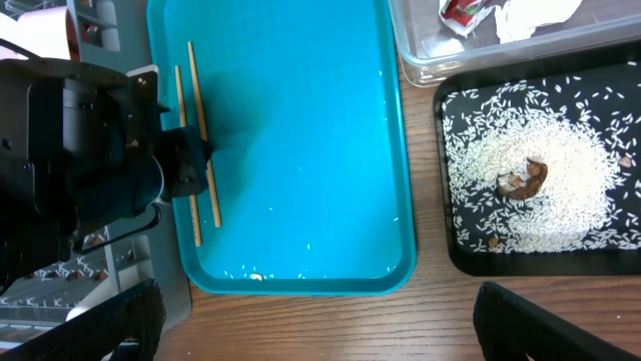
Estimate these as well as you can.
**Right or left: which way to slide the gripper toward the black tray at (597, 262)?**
right

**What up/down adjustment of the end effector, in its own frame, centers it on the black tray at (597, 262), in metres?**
down 0.121

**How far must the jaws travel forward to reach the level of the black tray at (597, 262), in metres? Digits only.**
0.168

